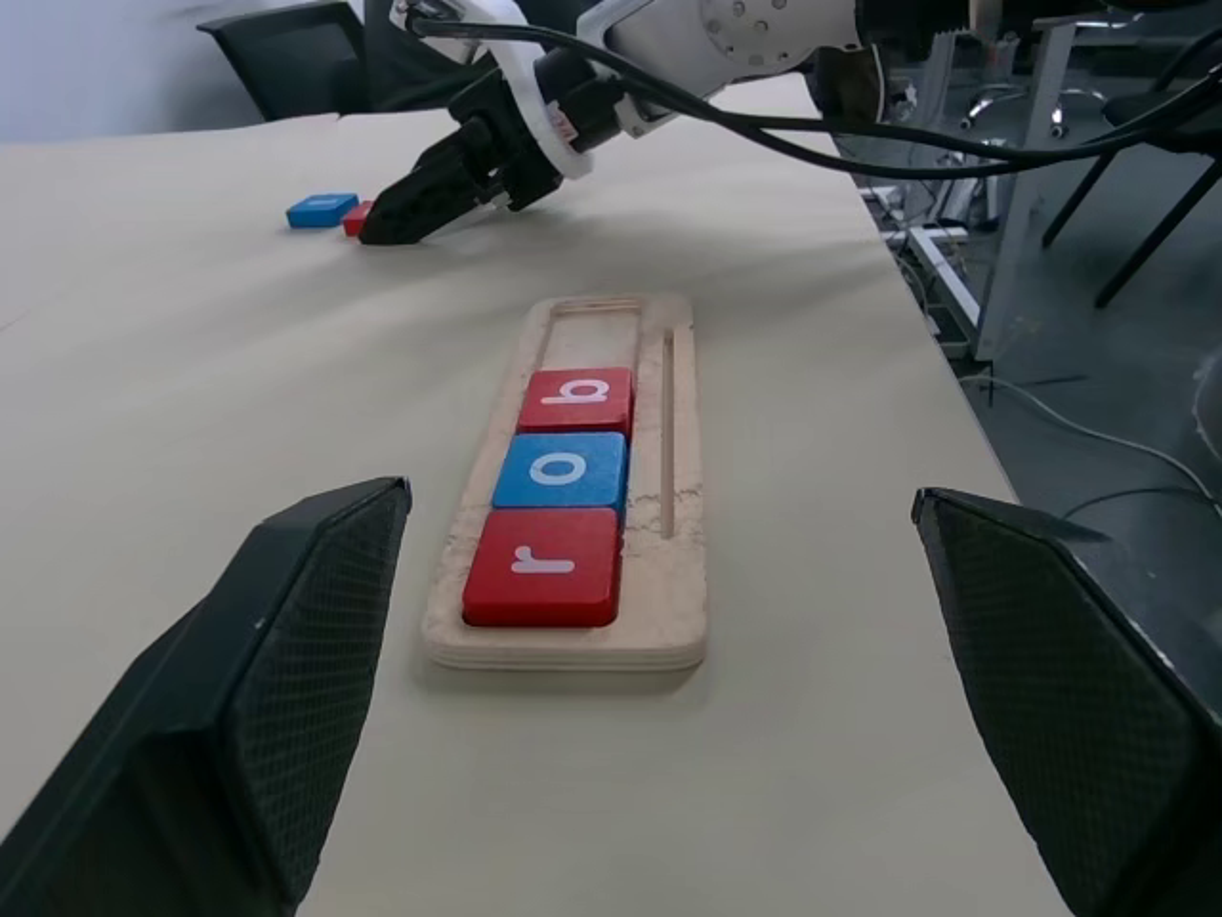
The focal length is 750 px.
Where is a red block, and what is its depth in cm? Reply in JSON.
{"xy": [545, 572], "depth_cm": 16.3}
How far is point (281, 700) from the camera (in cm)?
6.4
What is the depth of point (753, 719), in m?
0.14
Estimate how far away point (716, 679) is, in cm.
15.0
